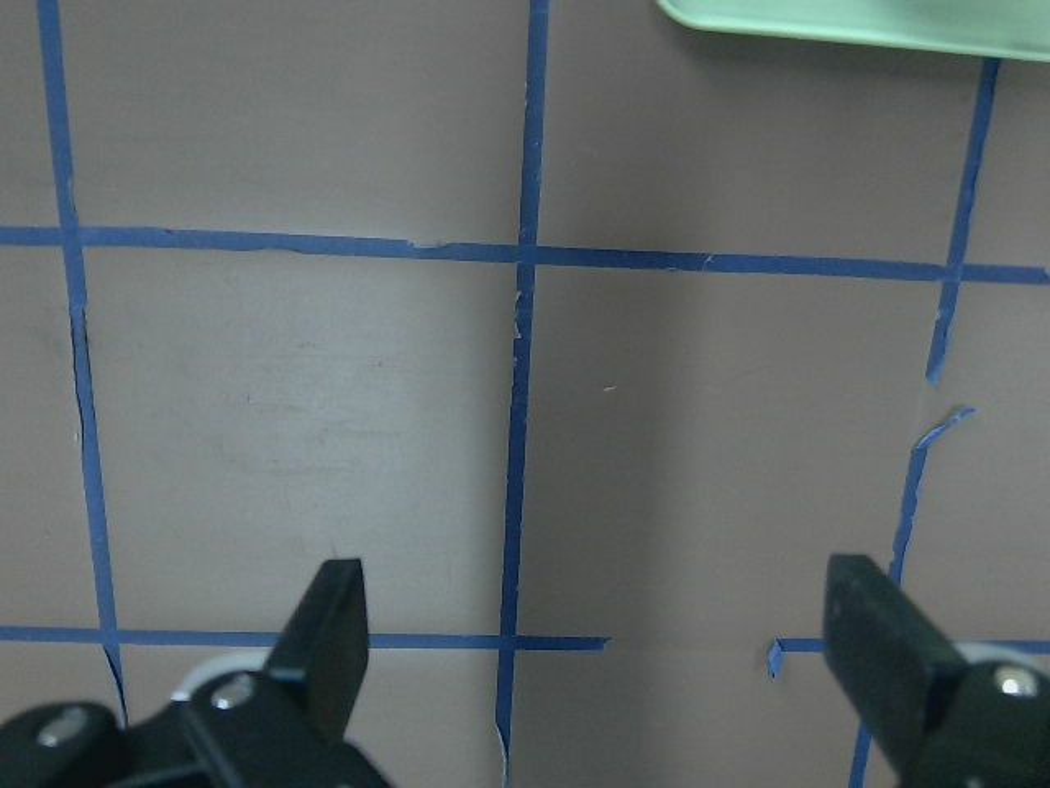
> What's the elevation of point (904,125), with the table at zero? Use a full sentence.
Point (904,125) is 0.0 in above the table.
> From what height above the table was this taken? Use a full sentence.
The camera is 16.4 in above the table.
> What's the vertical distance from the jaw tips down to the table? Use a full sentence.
The fingertips are 10.8 in off the table.
